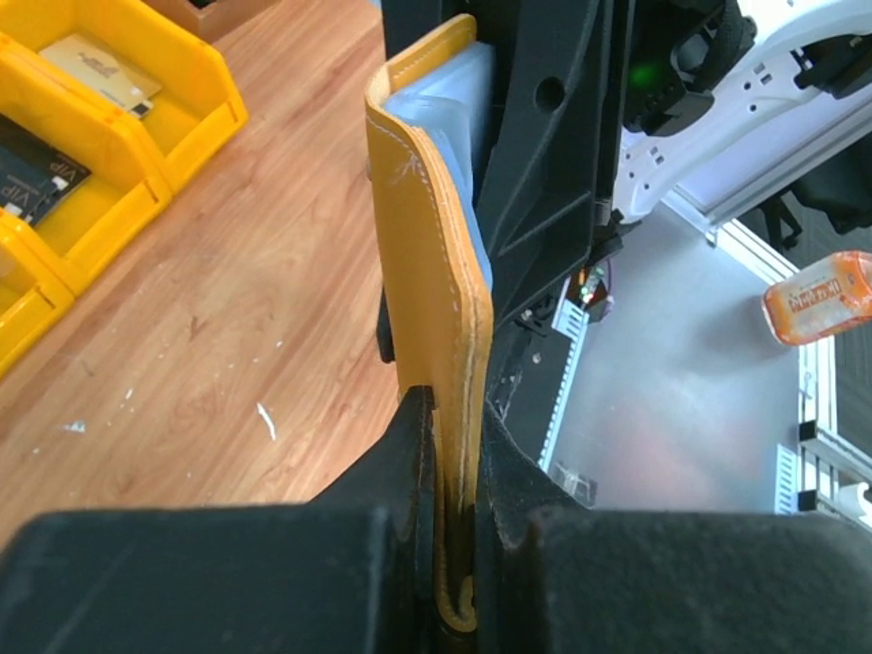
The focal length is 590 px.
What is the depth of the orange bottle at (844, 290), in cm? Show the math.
True span ≈ 9.9 cm
Edges: (830, 256), (858, 323)
Span in pixels = √((858 − 830)² + (323 − 256)²) = 73 px
Depth = focal length × true span ÷ span in pixels = 590 × 9.9 ÷ 73 = 80.0 cm
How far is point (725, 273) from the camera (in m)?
0.91
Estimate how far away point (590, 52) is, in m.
0.17
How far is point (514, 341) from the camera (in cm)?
65.2
